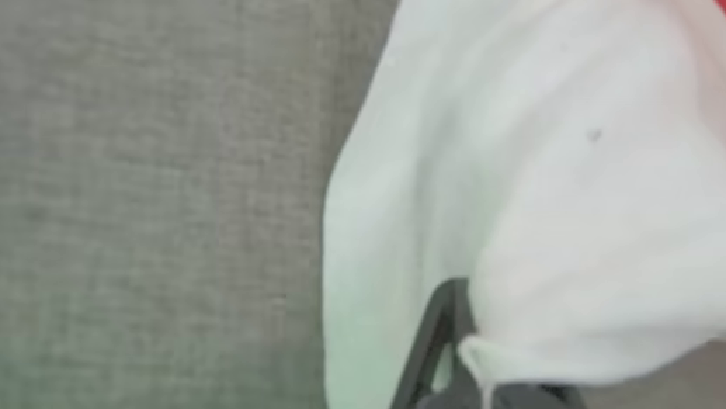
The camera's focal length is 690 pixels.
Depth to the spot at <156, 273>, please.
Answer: 0.113 meters
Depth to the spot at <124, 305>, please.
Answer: 0.110 meters
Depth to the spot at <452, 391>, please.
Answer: 0.078 meters
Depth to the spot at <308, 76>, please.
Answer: 0.138 meters
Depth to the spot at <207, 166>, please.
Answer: 0.123 meters
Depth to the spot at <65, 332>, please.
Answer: 0.106 meters
